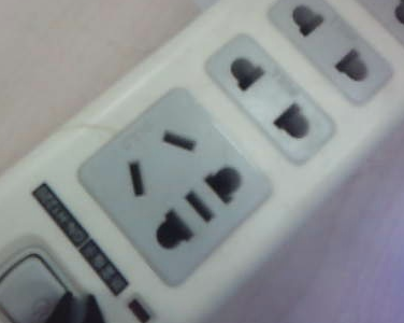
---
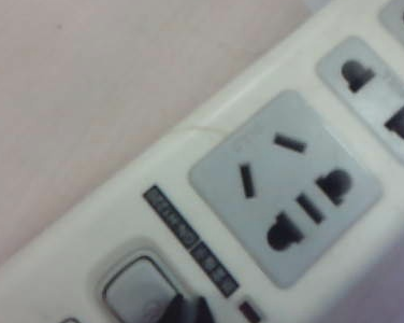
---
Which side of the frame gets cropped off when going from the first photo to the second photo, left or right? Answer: Right.
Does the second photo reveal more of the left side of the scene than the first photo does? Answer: Yes.
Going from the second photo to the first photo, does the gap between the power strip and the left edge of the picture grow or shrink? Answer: Shrink.
